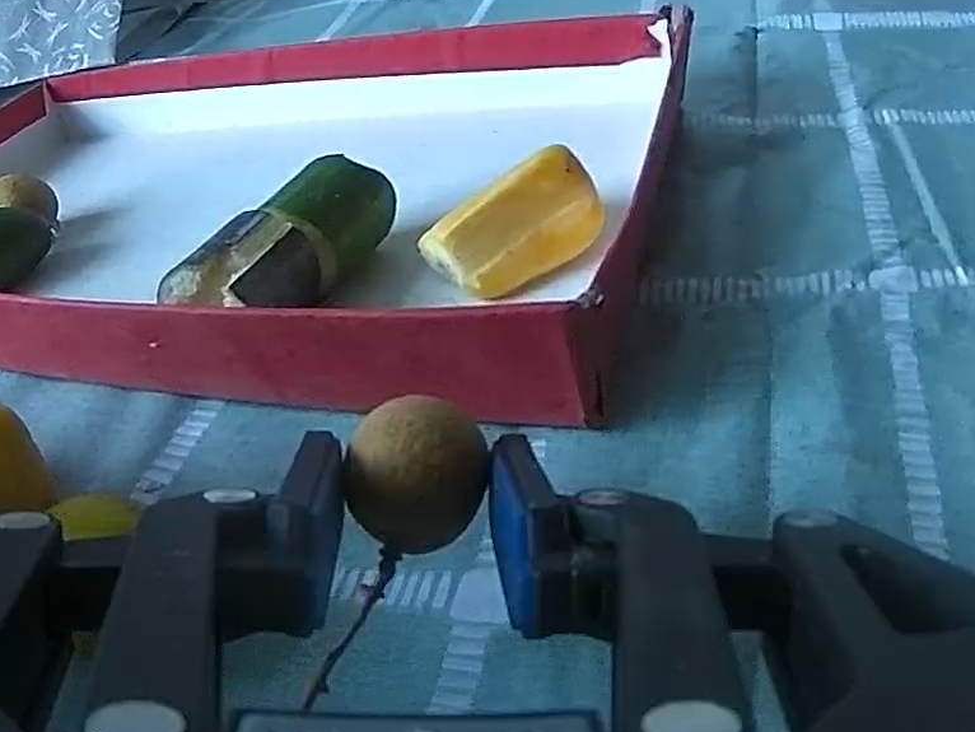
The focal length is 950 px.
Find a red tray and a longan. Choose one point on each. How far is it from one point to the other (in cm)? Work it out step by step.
Red tray: pixel (245, 348), depth ≈ 22.9 cm
Longan: pixel (416, 471), depth ≈ 12.4 cm
Gap across the image ≈ 4.2 cm
Depth gap = 22.9 - 12.4 = 10.5 cm
Straight-line distance = sqrt(gap across the image^2 + depth gap^2) = sqrt(4.2^2 + 10.5^2) = 11.3 cm
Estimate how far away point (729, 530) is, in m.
0.177
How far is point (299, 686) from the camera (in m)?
0.166
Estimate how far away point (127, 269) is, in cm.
32.9
